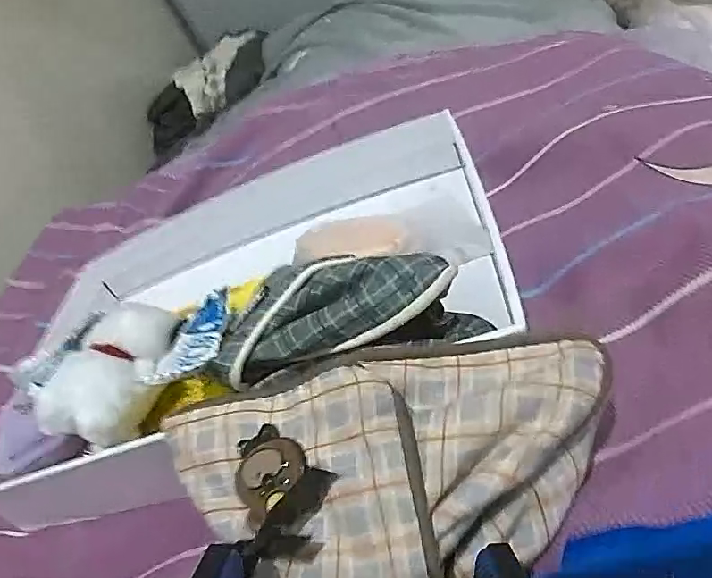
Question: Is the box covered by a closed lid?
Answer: No, it's open.

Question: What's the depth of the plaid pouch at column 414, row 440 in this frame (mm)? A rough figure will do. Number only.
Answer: 122

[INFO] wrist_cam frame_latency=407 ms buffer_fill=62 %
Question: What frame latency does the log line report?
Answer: The log line reports a frame latency of 407 ms.

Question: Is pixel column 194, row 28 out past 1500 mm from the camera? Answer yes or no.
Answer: no

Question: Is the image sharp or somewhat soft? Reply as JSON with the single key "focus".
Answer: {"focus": "somewhat soft"}

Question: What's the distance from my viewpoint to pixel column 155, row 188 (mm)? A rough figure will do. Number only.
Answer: 453

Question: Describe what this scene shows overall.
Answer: An open white box sits on a purple striped cloth, holding a fluffy white item, a dark plaid fabric item and some shiny packaging. A beige plaid fabric item with a brown animal-face decoration is in front of the box, near the dark tips of a gripper. Some grey fabric and a plain pale surface are visible in the background.

